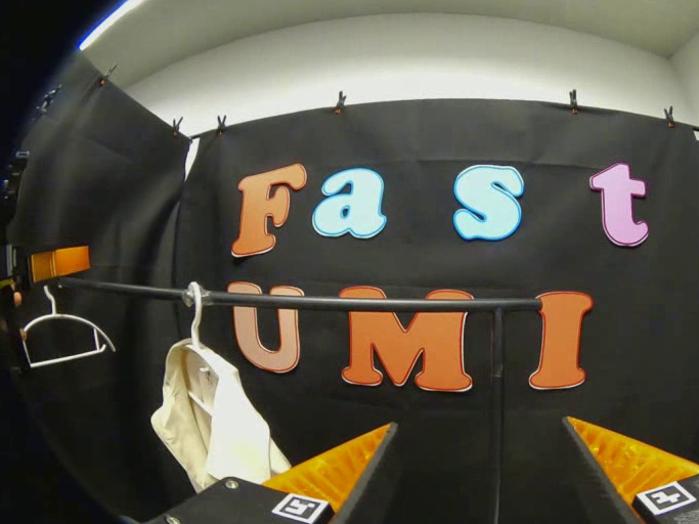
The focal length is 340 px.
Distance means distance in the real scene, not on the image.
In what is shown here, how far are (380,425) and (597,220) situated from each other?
96.7cm

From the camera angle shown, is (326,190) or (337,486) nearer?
(337,486)

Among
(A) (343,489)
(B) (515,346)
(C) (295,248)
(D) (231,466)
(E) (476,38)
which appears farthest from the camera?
(E) (476,38)

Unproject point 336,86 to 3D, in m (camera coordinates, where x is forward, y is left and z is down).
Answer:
(1.673, 0.175, -1.130)

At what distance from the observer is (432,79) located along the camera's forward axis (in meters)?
1.600

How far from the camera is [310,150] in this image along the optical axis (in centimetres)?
112.8

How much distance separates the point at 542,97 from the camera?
0.959 metres

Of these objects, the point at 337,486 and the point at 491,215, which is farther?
the point at 491,215

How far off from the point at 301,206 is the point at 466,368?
769mm

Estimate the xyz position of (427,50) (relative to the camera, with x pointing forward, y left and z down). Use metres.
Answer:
(1.650, -0.334, -1.519)

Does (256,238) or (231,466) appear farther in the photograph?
(256,238)

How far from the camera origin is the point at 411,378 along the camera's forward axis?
87.4cm

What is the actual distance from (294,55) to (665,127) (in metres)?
2.154

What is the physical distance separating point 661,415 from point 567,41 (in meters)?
2.684

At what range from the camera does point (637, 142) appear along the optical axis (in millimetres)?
726

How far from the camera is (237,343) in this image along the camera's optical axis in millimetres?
1100

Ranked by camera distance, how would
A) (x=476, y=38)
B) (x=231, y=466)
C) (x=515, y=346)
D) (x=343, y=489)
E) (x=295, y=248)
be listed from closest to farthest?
(x=343, y=489) → (x=231, y=466) → (x=515, y=346) → (x=295, y=248) → (x=476, y=38)

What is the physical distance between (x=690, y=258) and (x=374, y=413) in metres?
1.154

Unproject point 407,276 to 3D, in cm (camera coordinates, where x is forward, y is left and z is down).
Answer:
(90.6, -16.2, 4.7)

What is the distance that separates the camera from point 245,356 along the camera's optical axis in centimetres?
108.1

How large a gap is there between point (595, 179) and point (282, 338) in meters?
1.135

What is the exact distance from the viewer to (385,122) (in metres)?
1.049

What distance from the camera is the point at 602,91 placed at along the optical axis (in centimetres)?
137.5
